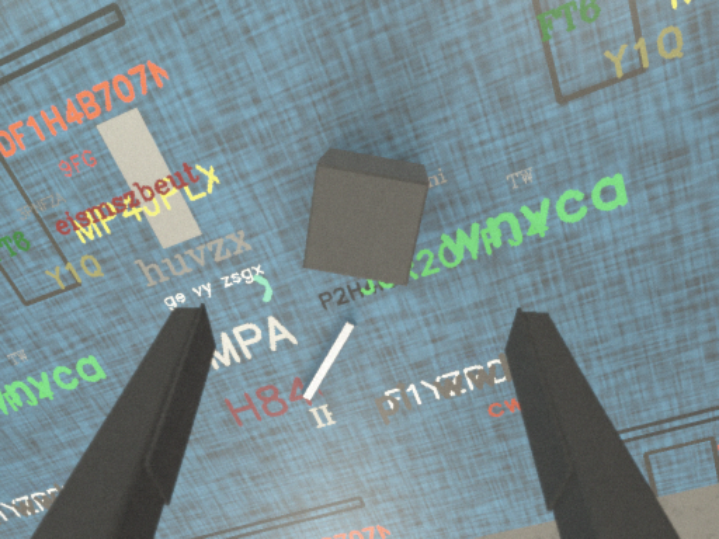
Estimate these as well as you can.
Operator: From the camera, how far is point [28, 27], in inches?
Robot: 9.9 inches
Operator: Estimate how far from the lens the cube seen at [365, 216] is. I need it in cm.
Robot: 22.5 centimetres
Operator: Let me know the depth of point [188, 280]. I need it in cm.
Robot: 29.8 centimetres
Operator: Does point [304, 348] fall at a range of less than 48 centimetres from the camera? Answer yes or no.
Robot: yes
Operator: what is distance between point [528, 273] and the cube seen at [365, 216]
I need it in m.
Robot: 0.112 metres
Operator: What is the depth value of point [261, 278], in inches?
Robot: 11.6 inches
